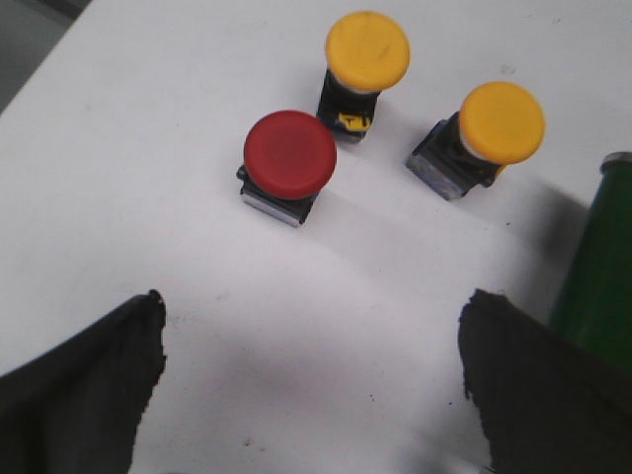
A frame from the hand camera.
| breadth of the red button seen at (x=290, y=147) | 4 cm |
